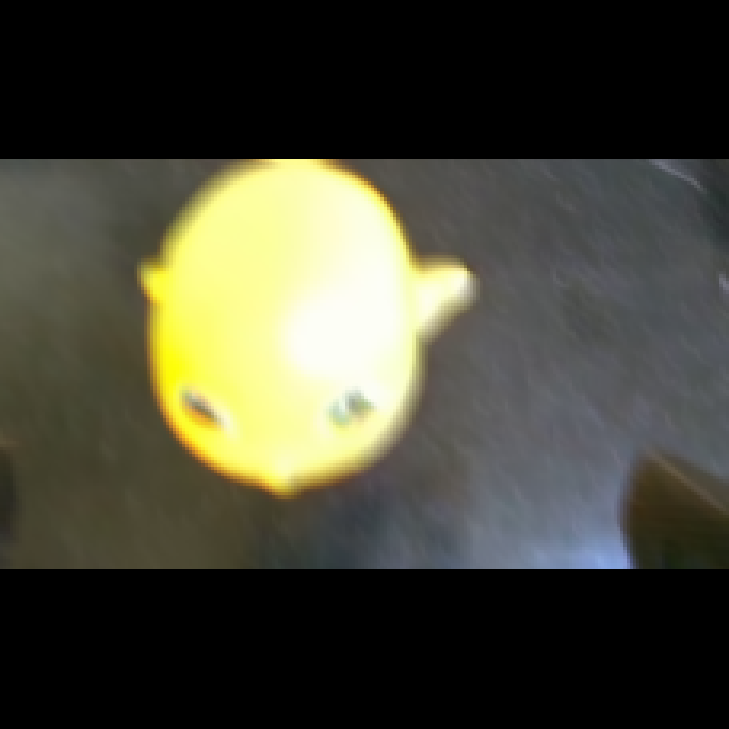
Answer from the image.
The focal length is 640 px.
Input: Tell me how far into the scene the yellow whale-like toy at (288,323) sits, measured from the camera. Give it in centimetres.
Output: Around 12.0 centimetres.
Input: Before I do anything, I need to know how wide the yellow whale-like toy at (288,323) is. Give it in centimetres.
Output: I'd estimate 6.1 centimetres.
